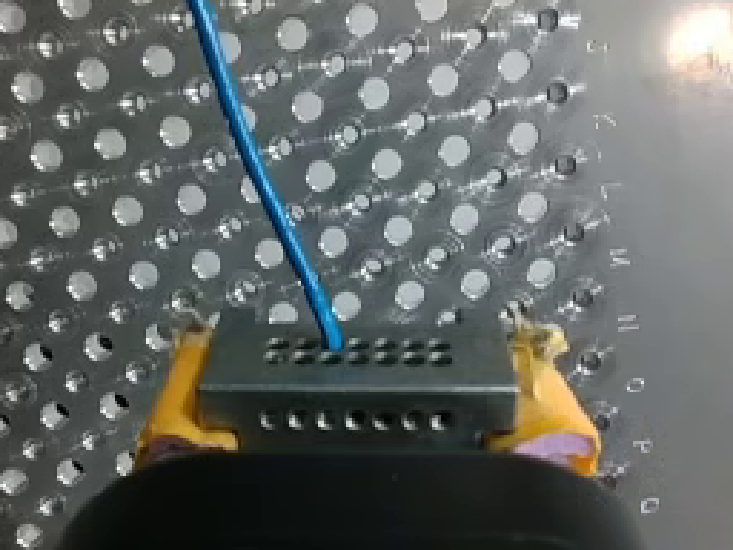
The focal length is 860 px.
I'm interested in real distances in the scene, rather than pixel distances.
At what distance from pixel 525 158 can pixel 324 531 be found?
220 mm

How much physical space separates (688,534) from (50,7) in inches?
10.74

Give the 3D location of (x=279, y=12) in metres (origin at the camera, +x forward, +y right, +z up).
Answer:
(0.280, -0.028, 0.083)

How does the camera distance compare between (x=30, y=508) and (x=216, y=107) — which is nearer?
(x=216, y=107)

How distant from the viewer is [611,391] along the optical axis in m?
0.294

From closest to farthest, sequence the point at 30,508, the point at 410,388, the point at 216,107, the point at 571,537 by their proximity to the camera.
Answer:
the point at 571,537, the point at 410,388, the point at 216,107, the point at 30,508

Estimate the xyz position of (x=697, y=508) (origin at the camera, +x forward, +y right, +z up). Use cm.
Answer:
(29.9, 11.5, -8.2)

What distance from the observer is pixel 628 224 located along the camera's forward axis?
28.4 cm

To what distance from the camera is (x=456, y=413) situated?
11.2cm

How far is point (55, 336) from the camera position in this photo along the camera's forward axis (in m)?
0.287

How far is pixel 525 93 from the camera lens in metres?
0.279

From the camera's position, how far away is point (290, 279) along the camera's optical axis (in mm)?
285

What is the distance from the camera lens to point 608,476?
29.9cm

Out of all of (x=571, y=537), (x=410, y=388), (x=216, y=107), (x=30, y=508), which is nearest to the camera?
(x=571, y=537)

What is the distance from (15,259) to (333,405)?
0.205 meters

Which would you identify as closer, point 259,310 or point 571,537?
point 571,537

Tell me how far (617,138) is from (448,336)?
0.180 m

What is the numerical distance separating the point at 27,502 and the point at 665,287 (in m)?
0.229

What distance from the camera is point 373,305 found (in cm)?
29.4

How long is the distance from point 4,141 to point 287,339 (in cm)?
19.2

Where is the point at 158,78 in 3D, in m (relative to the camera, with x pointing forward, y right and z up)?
(0.274, -0.065, 0.061)

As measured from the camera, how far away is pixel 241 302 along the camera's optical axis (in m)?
0.289

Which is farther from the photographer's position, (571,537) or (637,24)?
(637,24)
